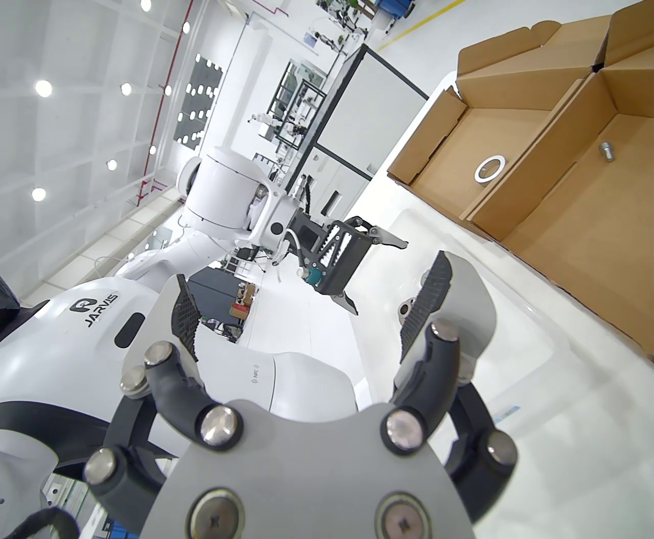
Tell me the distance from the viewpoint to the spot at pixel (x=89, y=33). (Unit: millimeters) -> 3325 mm.
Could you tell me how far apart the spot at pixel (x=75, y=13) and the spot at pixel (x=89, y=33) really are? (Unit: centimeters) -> 36.1 cm.
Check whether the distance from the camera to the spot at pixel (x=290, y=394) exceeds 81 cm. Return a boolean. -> False
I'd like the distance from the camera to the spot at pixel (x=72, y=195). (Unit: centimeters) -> 447.4 cm.
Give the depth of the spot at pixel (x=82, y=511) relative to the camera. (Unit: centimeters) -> 257.6 cm.
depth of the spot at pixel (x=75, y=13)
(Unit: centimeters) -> 297.0 cm.
